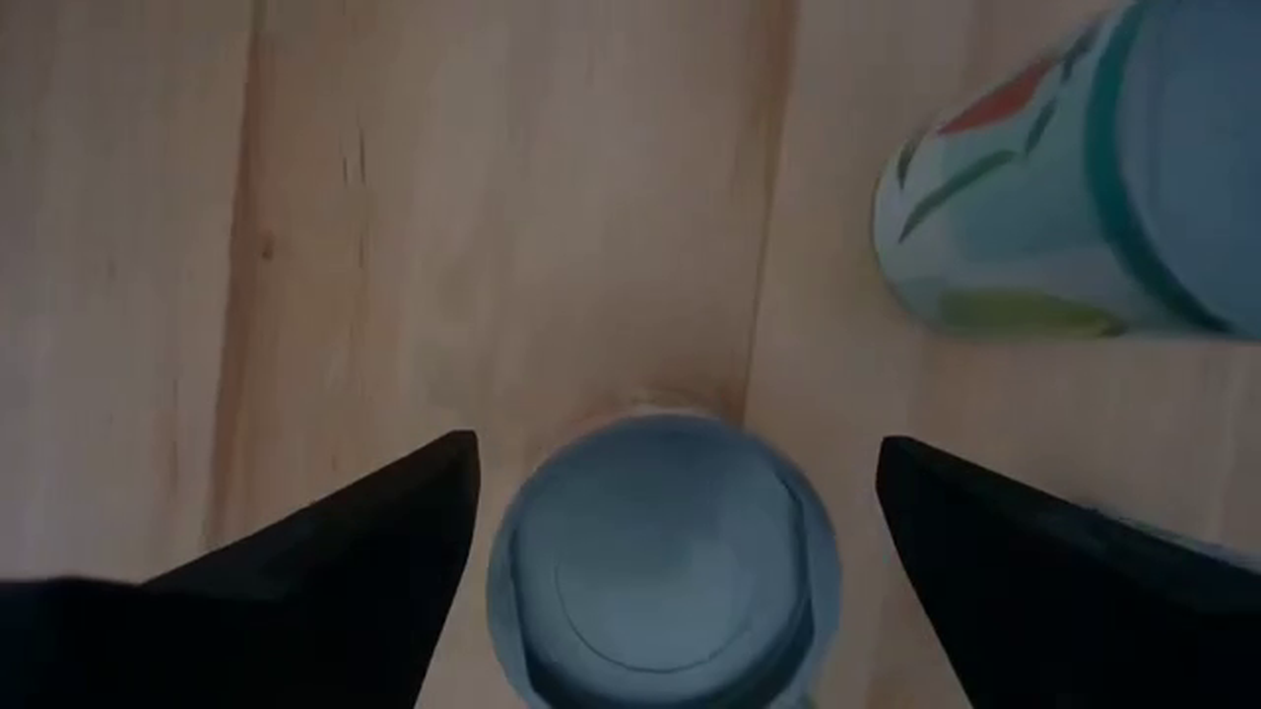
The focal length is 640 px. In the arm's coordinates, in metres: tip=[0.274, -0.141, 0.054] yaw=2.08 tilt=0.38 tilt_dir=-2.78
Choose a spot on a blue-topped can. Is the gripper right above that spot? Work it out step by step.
Blue-topped can: at (664, 562)
Going straight down, the gripper lands at: (693, 472)
Error right in the picture ≈ -0.005 m
Error up in the picture ≈ -0.015 m
Picture right, in the arm's axes = (cos(yaw), sin(yaw)) = (cos(2.08), sin(2.08)) = (-0.487, 0.873)
Picture up, in the arm's axes = (-sin(yaw), cos(yaw)) = (-0.873, -0.487)
Move = error right * picture right + error up * picture up = -0.005 * (-0.487, 0.873) + (-0.015) * (-0.873, -0.487) = (0.016, 0.003) m
Goal = tip + move = (0.274, -0.141) + (0.016, 0.003) = (0.290, -0.138) m
Length of the move = sqrt(0.016^2 + 0.003^2) = 0.016 m
Lined up (within 0.02 m)? 0.016 < 0.02, so yes
